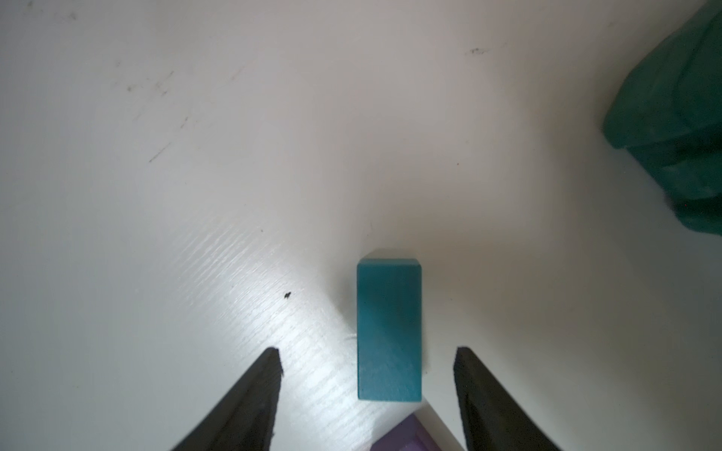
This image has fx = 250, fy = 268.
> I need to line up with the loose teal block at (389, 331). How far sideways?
right 1.1 cm
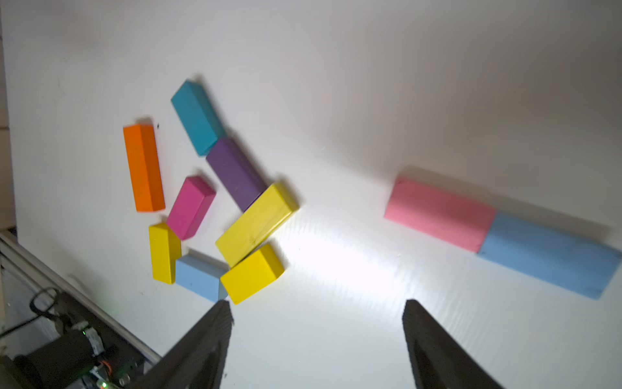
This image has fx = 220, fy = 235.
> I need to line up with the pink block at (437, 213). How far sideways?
right 8.0 cm
